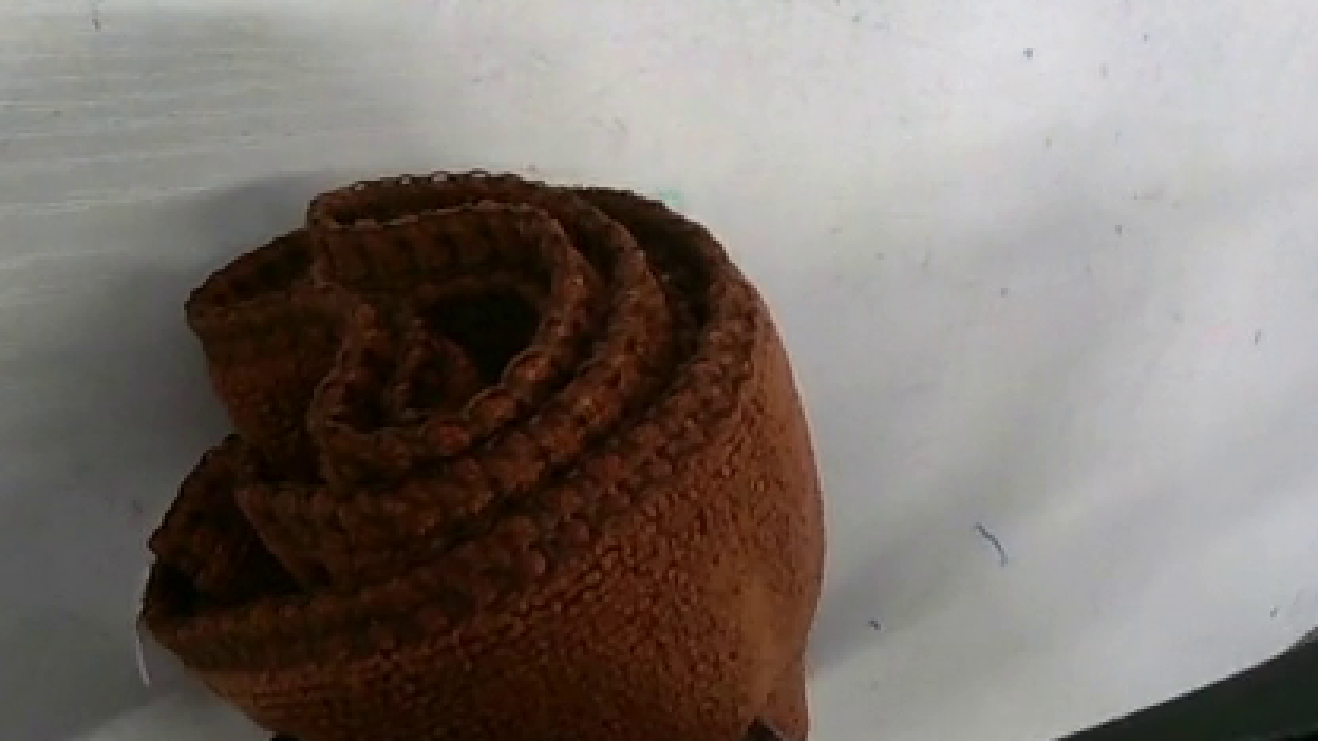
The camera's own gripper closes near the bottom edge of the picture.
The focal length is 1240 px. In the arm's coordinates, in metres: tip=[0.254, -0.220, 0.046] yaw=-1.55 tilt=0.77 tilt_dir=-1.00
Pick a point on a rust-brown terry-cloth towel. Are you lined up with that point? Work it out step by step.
Rust-brown terry-cloth towel: pixel (495, 552)
Going straight down, the gripper lands at: (535, 717)
Offset right in the picture ~ -0.019 m
Offset up in the picture ~ 0.037 m
Picture right, in the arm's axes = (cos(yaw), sin(yaw)) = (cos(-1.55), sin(-1.55)) = (0.021, -1.000)
Picture up, in the arm's axes = (-sin(yaw), cos(yaw)) = (1.000, 0.021)
Move = offset right * picture right + offset up * picture up = -0.019 * (0.021, -1.000) + 0.037 * (1.000, 0.021) = (0.037, 0.020) m
Goal = tip + move = (0.254, -0.220) + (0.037, 0.020) = (0.291, -0.200) m
Length of the move = sqrt(0.037**2 + 0.020**2) = 0.042 m
Lined up (within 0.02 m)? 0.042 >= 0.02, so no
